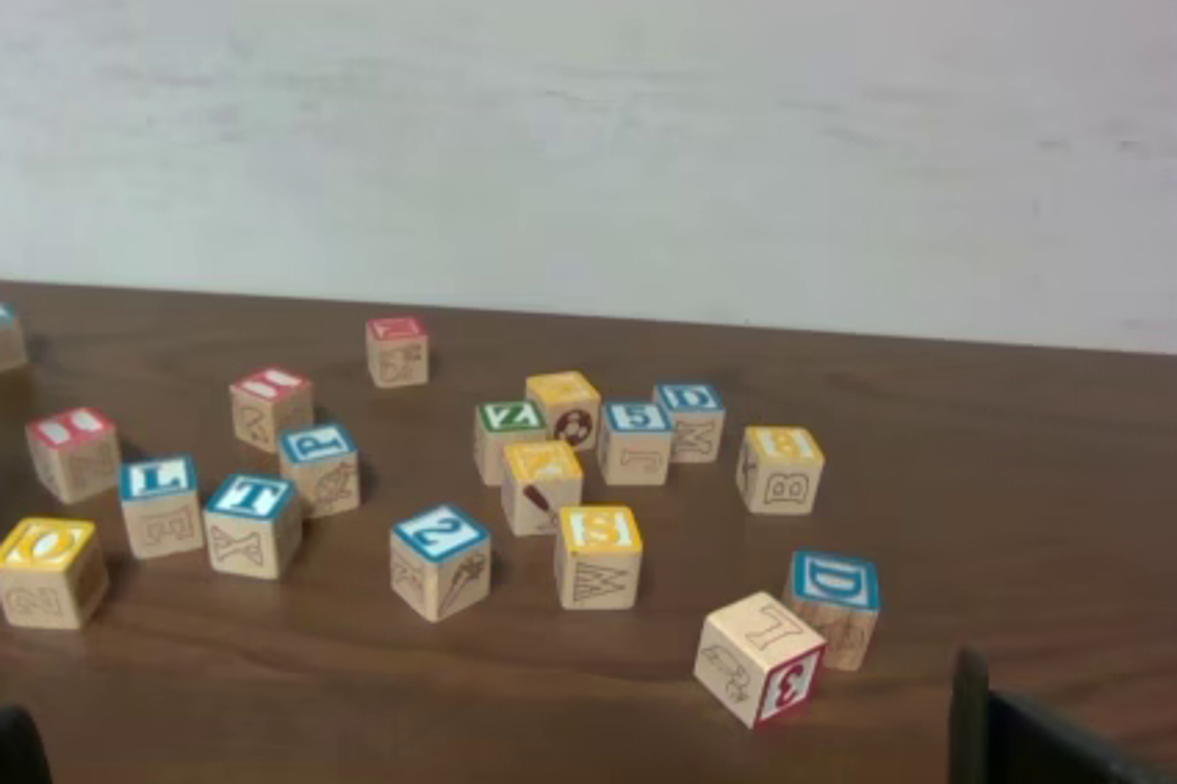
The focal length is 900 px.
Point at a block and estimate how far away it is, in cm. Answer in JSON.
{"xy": [757, 669], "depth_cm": 29.4}
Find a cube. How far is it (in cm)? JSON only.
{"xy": [48, 560], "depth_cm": 32.7}
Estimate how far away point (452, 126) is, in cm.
55.3
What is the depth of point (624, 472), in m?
0.432
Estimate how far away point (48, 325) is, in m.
0.571
